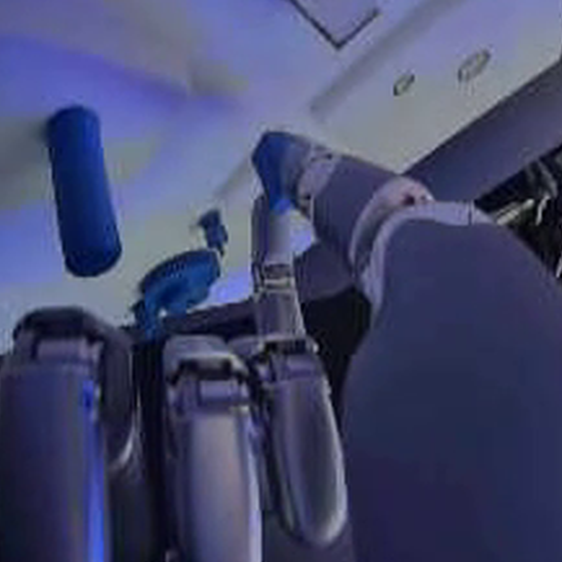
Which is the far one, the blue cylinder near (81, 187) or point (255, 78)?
point (255, 78)
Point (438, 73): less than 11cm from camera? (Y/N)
N
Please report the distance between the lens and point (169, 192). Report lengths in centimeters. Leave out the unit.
17.4
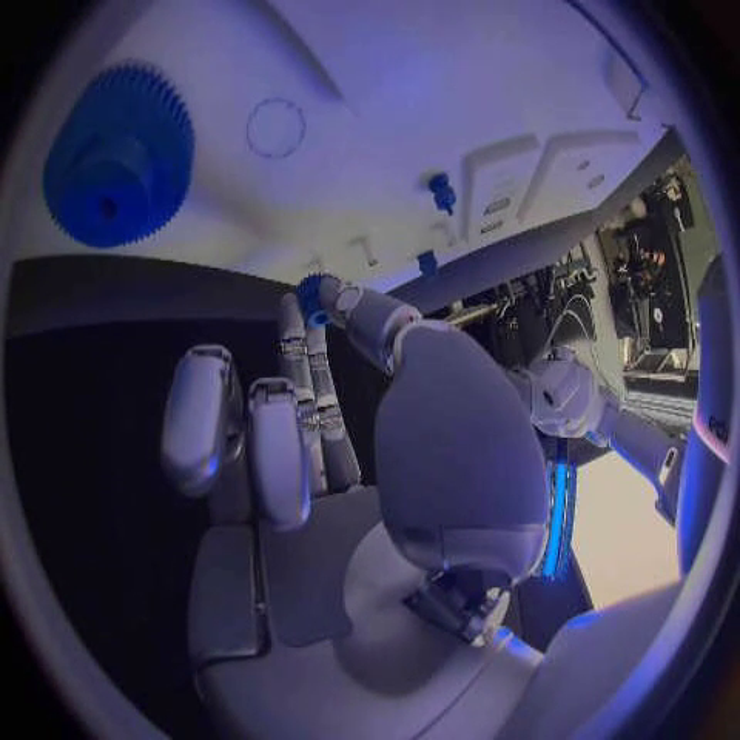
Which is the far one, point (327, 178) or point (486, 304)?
point (486, 304)
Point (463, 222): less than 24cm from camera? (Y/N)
Y
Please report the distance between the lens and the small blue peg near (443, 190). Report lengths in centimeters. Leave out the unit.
10.8
